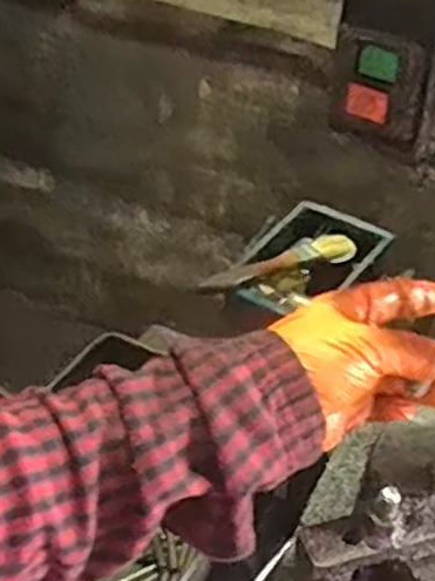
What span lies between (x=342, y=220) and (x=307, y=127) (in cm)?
77.8

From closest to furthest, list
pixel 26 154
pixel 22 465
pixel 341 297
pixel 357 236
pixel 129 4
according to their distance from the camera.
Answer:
pixel 22 465, pixel 341 297, pixel 357 236, pixel 129 4, pixel 26 154

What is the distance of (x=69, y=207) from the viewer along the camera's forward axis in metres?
1.99

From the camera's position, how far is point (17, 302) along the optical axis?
221.9 cm

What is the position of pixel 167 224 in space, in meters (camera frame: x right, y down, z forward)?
(-0.111, -0.142, 1.832)

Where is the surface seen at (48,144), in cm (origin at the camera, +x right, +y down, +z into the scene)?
(-36.4, -31.0, 181.7)

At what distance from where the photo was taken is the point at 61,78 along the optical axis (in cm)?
165.2

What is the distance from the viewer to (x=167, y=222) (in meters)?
1.83

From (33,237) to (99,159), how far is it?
355mm

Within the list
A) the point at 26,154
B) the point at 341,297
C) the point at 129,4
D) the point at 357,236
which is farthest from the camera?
the point at 26,154

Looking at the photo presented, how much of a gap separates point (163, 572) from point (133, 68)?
3.277ft

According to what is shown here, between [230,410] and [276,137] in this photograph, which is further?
[276,137]

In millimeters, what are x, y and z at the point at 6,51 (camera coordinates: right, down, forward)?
(-384, -432, 1551)

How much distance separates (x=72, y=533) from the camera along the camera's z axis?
0.40 metres

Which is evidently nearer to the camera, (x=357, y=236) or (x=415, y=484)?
(x=415, y=484)

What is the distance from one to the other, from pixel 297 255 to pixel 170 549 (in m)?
0.42

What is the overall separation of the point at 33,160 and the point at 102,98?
10.54 inches

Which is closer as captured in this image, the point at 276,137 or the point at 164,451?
the point at 164,451

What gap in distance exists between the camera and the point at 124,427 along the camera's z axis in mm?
408

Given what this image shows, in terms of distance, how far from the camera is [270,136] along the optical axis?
1.57m

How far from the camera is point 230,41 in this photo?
145.8 cm

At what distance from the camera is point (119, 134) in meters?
1.75
